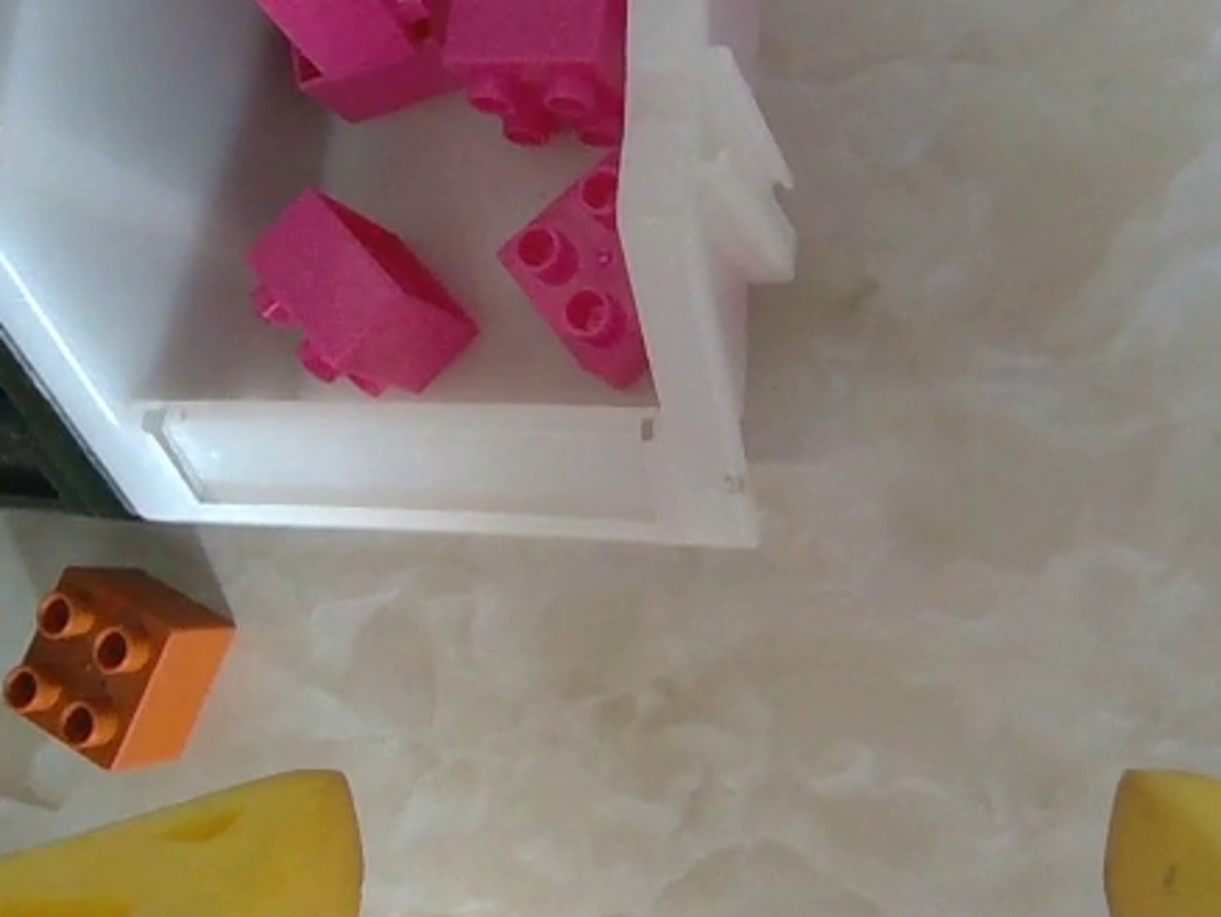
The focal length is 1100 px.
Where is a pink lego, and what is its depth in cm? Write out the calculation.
Location: (341, 277)
Edges: (273, 225), (429, 380)
Size in pixels = sqrt((429 - 273)^2 + (380 - 225)^2) = 220 px
True size: about 4.2 cm
Depth = focal length * true size / size in pixels = 1100 * 4.2 / 220 = 21.0 cm
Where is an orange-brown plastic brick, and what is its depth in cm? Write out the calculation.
Location: (118, 673)
Edges: (79, 750), (155, 579)
Size in pixels = sqrt((155 - 79)^2 + (750 - 579)^2) = 187 px
True size: about 3.6 cm
Depth = focal length * true size / size in pixels = 1100 * 3.6 / 187 = 21.2 cm
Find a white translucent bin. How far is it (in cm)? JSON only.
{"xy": [135, 137], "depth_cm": 19.1}
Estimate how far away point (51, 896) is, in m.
0.07
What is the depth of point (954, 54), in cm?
21.5
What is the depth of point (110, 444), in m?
0.19
